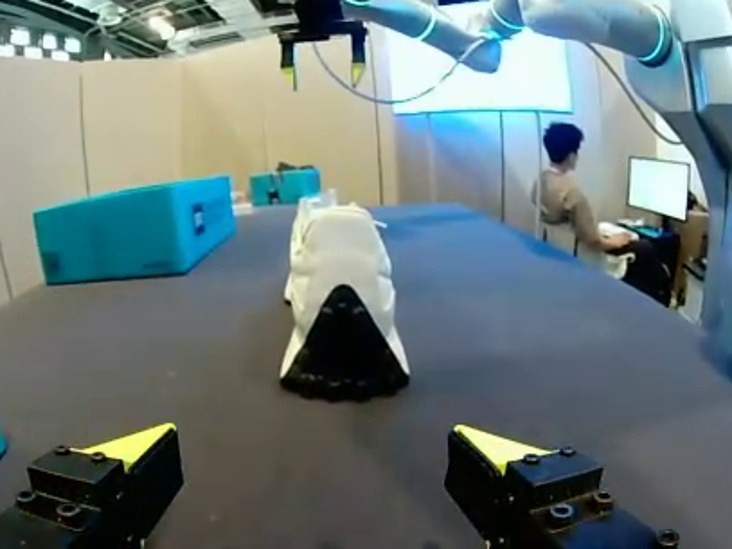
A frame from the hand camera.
### Which is closer to the camera if you compare the spot at pixel (209,389) and the spot at pixel (267,234)?
[A] the spot at pixel (209,389)
[B] the spot at pixel (267,234)
A

### Please report the distance between the lens and the spot at pixel (20,252).
[A] 94 in
[B] 59 in
B

### Which is more close to camera, the spot at pixel (486,477) or the spot at pixel (223,69)?
[A] the spot at pixel (223,69)
[B] the spot at pixel (486,477)
B

### camera to the spot at pixel (477,441) distance pls
[A] 4 in
[B] 2 in
A

